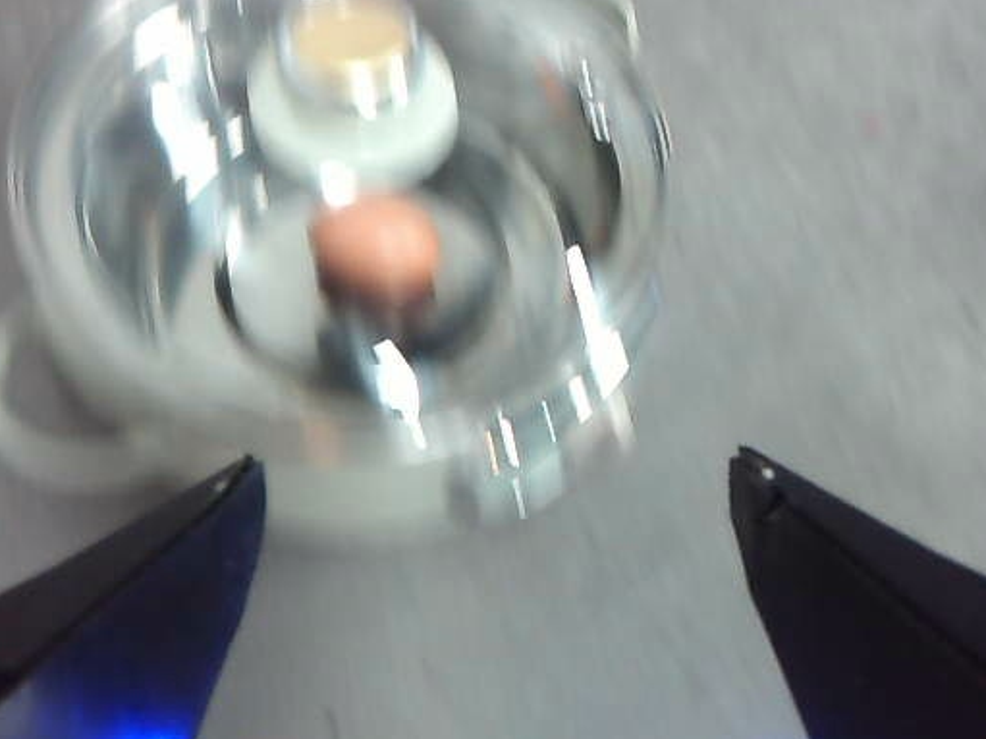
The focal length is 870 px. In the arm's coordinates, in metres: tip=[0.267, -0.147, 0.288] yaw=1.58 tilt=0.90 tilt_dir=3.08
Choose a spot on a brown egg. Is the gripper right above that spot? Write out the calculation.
Brown egg: pixel (375, 246)
Spot straight below the gripper: (443, 706)
Gap right in the picture ~ -0.038 m
Gap up in the picture ~ 0.178 m
Picture right, in the arm's axes = (cos(yaw), sin(yaw)) = (cos(1.58), sin(1.58)) = (-0.009, 1.000)
Picture up, in the arm's axes = (-sin(yaw), cos(yaw)) = (-1.000, -0.009)
Move = gap right * picture right + gap up * picture up = -0.038 * (-0.009, 1.000) + 0.178 * (-1.000, -0.009) = (-0.178, -0.040) m
Goal = tip + move = (0.267, -0.147) + (-0.178, -0.040) = (0.089, -0.187) m
Length of the move = sqrt((-0.178)**2 + (-0.040)**2) = 0.182 m
Lined up (within 0.02 m)? 0.182 >= 0.02, so no
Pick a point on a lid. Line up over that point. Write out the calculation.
Lid: pixel (340, 153)
Spot straight below the gripper: (443, 706)
Gap right in the picture ~ -0.044 m
Gap up in the picture ~ 0.146 m
Picture right, in the arm's axes = (cos(yaw), sin(yaw)) = (cos(1.58), sin(1.58)) = (-0.009, 1.000)
Picture up, in the arm's axes = (-sin(yaw), cos(yaw)) = (-1.000, -0.009)
Move = gap right * picture right + gap up * picture up = -0.044 * (-0.009, 1.000) + 0.146 * (-1.000, -0.009) = (-0.146, -0.045) m
Goal = tip + move = (0.267, -0.147) + (-0.146, -0.045) = (0.121, -0.192) m
Length of the move = sqrt((-0.146)**2 + (-0.045)**2) = 0.153 m
Lined up before moving (within 0.02 m)? 0.153 >= 0.02, so no
